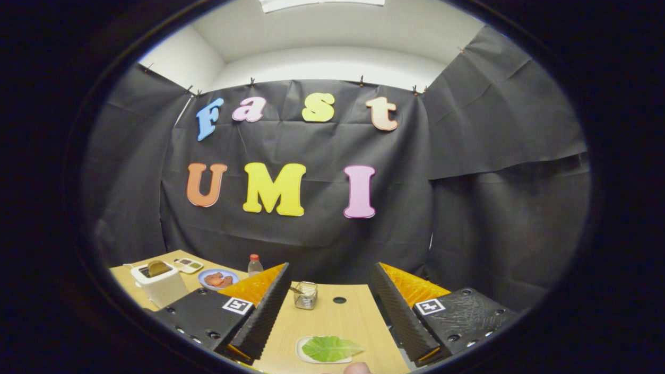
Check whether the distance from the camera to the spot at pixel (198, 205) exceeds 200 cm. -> no
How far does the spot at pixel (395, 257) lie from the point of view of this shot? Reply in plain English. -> Around 83.4 cm.
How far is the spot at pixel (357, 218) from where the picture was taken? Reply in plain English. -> I'd estimate 88.0 cm.
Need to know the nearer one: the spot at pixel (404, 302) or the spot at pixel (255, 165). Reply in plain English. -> The spot at pixel (404, 302) sits closer.
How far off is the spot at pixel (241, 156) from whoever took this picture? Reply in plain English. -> It's 92.6 cm away.
